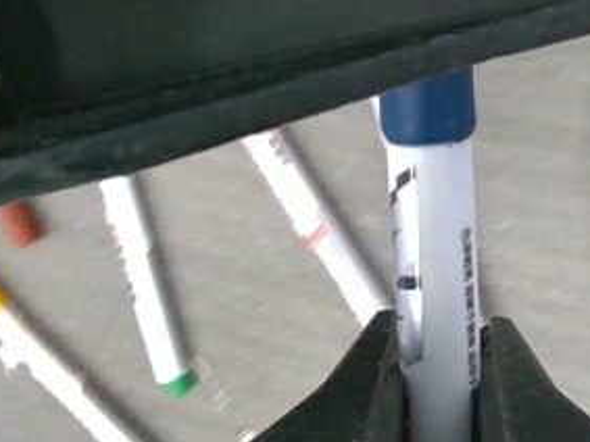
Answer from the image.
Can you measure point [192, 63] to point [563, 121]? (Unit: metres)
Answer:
0.184
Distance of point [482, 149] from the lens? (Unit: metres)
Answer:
0.257
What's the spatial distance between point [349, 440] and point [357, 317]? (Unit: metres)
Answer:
0.206
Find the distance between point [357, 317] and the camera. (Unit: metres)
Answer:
0.296
